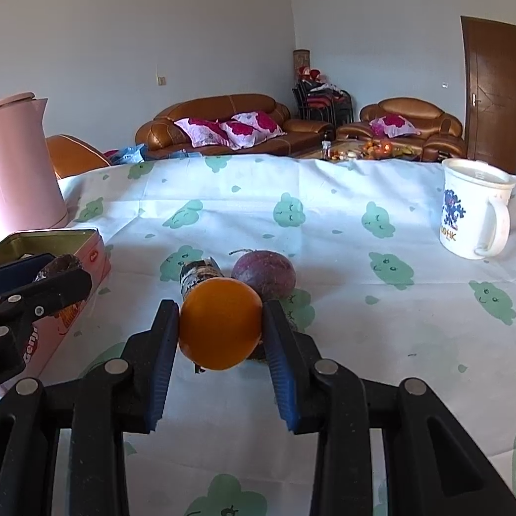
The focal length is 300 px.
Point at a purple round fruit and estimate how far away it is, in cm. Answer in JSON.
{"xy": [268, 272], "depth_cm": 22.5}
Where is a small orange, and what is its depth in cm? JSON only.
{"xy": [221, 312], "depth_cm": 11.6}
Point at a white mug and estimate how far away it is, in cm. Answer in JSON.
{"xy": [477, 191], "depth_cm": 22.5}
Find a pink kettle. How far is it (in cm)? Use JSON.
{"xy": [15, 172], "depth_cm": 37.0}
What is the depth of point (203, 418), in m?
0.157
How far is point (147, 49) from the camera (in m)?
2.563
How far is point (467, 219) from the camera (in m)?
0.244
